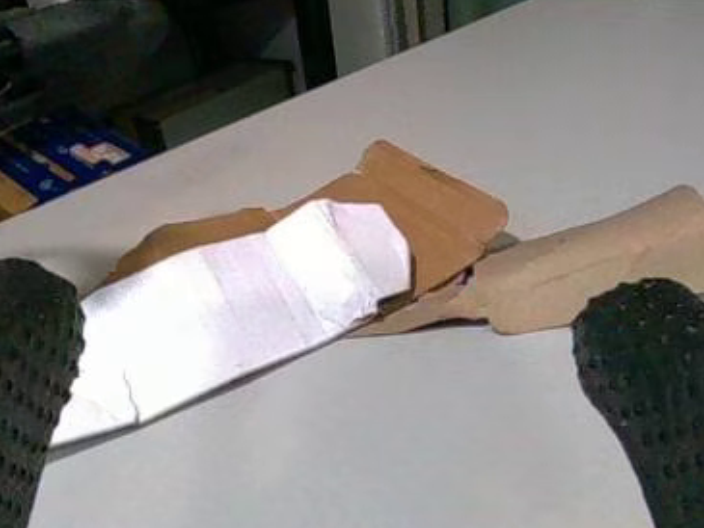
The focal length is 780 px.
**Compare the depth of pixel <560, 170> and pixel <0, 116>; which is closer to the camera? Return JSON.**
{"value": "pixel <0, 116>"}

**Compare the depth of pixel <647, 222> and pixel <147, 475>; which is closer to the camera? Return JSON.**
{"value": "pixel <147, 475>"}

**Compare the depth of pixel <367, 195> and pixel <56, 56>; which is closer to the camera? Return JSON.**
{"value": "pixel <56, 56>"}

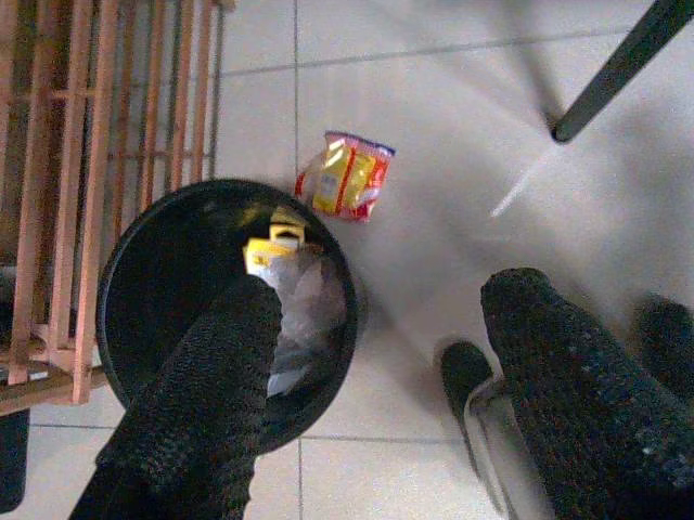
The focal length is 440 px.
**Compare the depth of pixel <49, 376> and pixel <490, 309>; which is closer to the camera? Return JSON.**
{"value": "pixel <490, 309>"}

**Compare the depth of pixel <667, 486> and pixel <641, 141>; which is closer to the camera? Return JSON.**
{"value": "pixel <667, 486>"}

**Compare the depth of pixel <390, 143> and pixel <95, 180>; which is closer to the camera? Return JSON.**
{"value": "pixel <95, 180>"}

